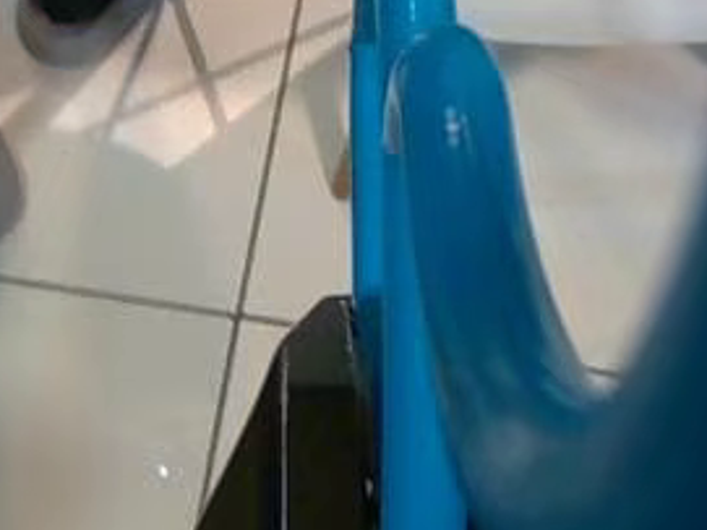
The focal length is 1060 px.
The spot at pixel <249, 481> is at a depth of 8 centimetres.
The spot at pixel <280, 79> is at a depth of 83 centimetres.
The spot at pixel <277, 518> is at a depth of 7 centimetres.
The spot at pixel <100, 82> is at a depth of 83 centimetres.
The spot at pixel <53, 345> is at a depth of 78 centimetres.
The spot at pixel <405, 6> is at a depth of 9 centimetres.
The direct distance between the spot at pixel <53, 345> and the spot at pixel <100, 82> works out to 21 centimetres.
